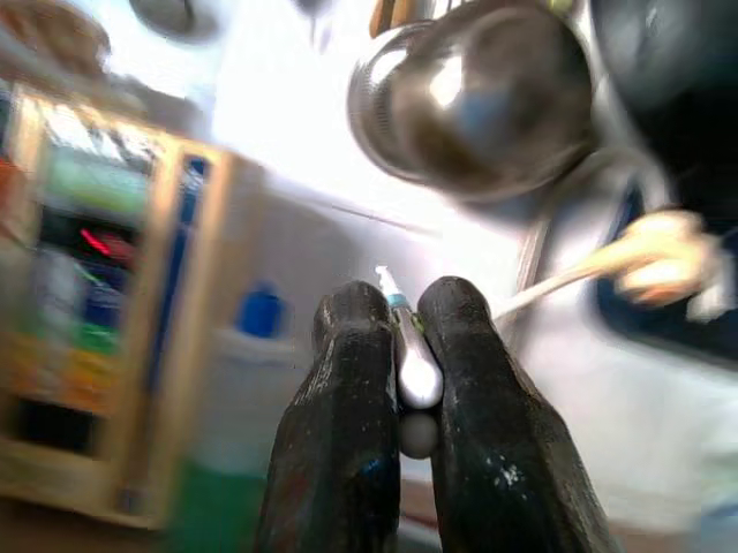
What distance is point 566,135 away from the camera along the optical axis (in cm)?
38.4

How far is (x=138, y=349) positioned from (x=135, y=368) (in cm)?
1.3

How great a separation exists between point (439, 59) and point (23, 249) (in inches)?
12.68

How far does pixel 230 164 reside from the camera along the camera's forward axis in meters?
0.290

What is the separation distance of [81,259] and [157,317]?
0.193ft

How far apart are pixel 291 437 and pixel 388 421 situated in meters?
0.014

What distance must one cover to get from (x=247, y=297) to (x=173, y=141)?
4.46 inches

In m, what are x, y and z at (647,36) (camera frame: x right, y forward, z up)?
(0.223, 0.366, 0.193)

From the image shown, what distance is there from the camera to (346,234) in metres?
0.480

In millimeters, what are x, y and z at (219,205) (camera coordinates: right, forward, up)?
(-95, 290, 45)

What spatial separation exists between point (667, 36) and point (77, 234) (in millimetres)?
449

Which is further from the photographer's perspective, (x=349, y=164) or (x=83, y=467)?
(x=349, y=164)

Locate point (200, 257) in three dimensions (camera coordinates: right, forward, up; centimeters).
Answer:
(-10.8, 29.2, 1.2)

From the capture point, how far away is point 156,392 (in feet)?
0.986

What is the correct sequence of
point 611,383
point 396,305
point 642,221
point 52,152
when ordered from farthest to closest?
point 611,383 > point 642,221 > point 52,152 > point 396,305

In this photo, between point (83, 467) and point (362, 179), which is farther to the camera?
point (362, 179)

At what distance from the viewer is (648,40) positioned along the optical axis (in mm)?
367

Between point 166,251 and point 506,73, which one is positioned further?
point 506,73

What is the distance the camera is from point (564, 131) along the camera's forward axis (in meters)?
0.380

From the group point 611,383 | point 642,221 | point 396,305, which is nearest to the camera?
point 396,305

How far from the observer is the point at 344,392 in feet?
0.212

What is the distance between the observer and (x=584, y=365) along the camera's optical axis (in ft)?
1.668

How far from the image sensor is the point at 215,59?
454 mm
